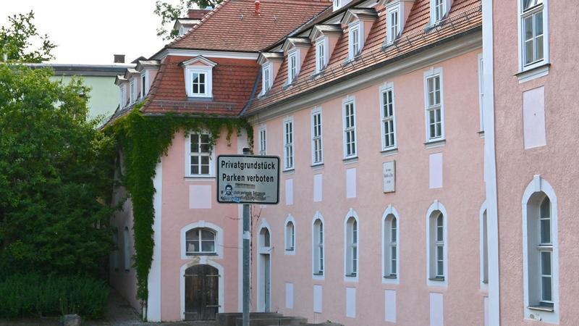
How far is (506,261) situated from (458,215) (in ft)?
23.7

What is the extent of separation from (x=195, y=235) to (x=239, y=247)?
153cm

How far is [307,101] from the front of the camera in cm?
3097

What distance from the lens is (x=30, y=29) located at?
196 feet

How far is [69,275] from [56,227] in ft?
6.75

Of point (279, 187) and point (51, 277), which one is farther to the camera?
point (51, 277)

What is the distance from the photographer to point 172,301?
3597cm

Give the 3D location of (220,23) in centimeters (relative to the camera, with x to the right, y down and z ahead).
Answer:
(-246, -496, 3956)

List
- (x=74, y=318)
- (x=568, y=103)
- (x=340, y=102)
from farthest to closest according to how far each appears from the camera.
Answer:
1. (x=74, y=318)
2. (x=340, y=102)
3. (x=568, y=103)

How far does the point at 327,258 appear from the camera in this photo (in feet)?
97.2

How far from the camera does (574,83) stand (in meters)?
14.0

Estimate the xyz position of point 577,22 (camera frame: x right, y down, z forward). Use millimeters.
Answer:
(3599, -1748, 13875)

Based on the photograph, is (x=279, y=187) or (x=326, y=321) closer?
(x=279, y=187)

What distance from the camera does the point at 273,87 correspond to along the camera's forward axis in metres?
34.8

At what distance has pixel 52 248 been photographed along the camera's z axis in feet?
118

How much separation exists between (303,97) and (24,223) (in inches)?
427

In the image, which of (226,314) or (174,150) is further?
(174,150)

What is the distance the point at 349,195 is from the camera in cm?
2838

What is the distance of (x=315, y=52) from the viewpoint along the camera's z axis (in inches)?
1254

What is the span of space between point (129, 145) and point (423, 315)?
15.6 meters

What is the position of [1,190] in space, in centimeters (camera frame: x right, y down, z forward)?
(-915, 86, 3534)

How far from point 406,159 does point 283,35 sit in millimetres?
15895

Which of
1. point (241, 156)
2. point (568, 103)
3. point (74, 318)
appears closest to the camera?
point (241, 156)
